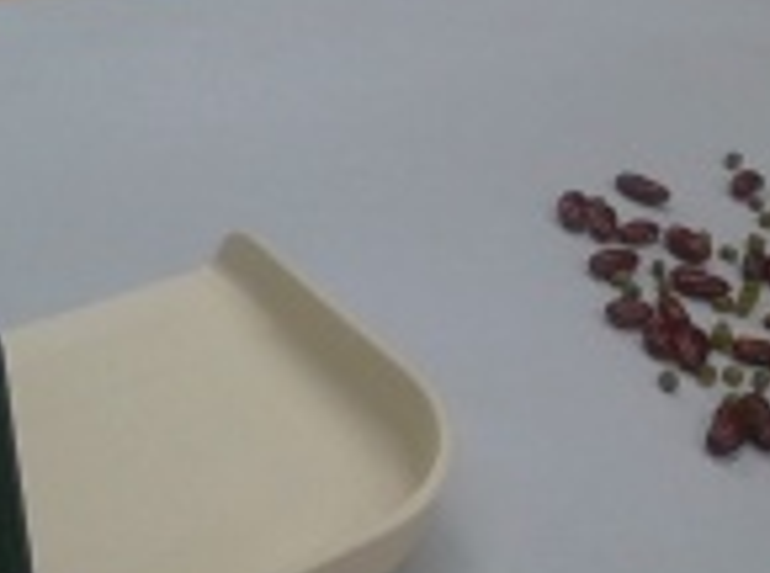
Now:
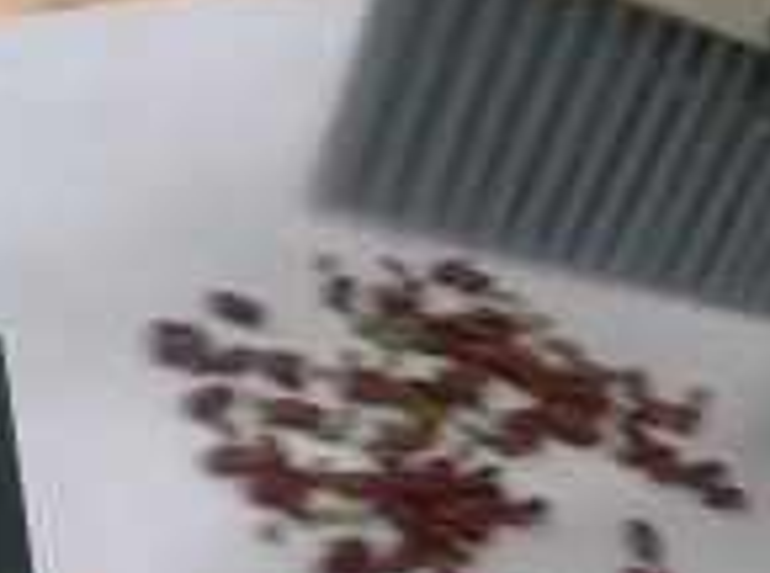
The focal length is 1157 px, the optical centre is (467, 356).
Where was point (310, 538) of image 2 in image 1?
[707, 392]
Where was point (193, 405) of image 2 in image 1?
[596, 266]
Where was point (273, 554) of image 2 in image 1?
[669, 400]
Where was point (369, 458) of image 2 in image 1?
out of view
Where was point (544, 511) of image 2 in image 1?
out of view
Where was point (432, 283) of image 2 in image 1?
out of view
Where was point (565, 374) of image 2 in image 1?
out of view
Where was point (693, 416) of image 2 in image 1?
out of view
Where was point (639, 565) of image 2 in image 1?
out of view
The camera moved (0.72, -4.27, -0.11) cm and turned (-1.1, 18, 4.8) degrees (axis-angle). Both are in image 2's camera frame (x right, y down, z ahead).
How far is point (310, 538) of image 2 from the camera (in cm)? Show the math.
In image 1: (707, 392)
Lens distortion: small
With the camera's turn undone = (707, 392) rotated by (1.1, -18, -4.8) degrees = (341, 365)
Disparity in y = 365 - 538 = -173 px
Pixels from centre = 365 - 356 = 9 px
Depth = (focal length × move down - pixels from centre × move ahead) / disparity = (1157 × (-4.27) - 9 × (-0.11)) / (-173) = (-4940.39 - (-0.99)) / (-173) = -4939.4 / (-173) = 28.6 cm
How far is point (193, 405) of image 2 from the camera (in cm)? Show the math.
In image 1: (596, 266)
Lens distortion: small
With the camera's turn undone = (596, 266) rotated by (1.1, -18, -4.8) degrees = (220, 247)
Disparity in y = 247 - 405 = -158 px
Pixels from centre = 247 - 356 = -109 px
Depth = (focal length × move down - pixels from centre × move ahead) / disparity = (1157 × (-4.27) - (-109) × (-0.11)) / (-158) = (-4940.39 - 11.99) / (-158) = -4952.38 / (-158) = 31.3 cm
